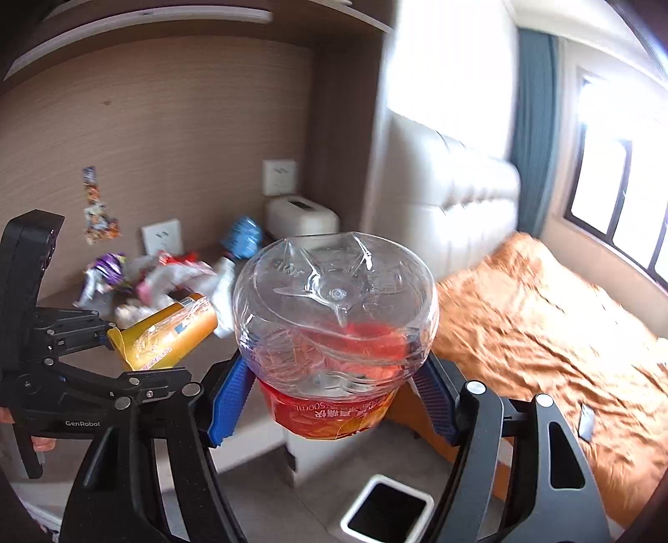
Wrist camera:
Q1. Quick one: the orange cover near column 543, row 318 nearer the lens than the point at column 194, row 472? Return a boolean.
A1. False

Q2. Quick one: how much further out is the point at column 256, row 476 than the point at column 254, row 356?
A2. 64.5 centimetres

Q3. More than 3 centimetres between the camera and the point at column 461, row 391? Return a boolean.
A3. True

